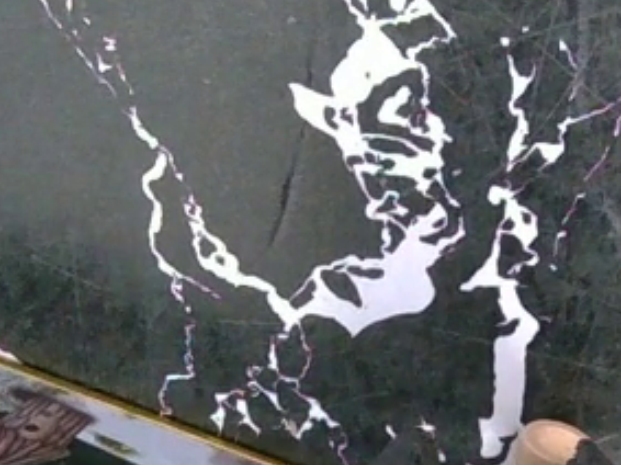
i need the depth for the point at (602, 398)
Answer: 0.155 m
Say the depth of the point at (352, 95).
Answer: 0.155 m
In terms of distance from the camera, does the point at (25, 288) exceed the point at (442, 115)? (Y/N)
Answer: Y
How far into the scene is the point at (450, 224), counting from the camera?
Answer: 0.155 m
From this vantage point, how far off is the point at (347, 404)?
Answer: 0.172 m
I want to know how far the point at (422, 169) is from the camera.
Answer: 0.155 m
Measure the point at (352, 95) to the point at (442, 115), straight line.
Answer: 0.015 m
